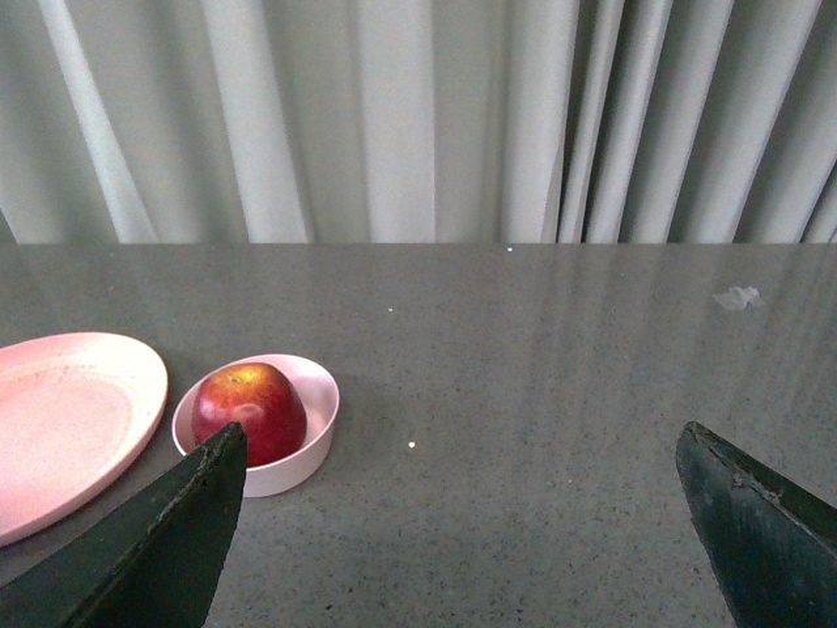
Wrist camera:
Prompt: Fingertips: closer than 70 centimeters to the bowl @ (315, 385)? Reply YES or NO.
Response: YES

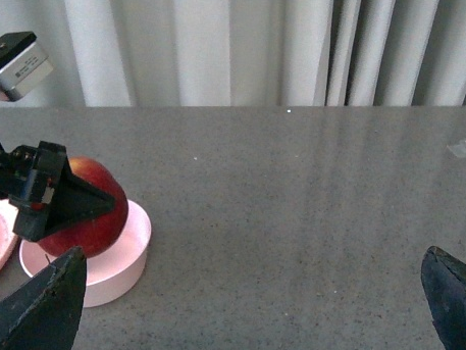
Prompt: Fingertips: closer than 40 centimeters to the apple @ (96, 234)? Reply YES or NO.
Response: YES

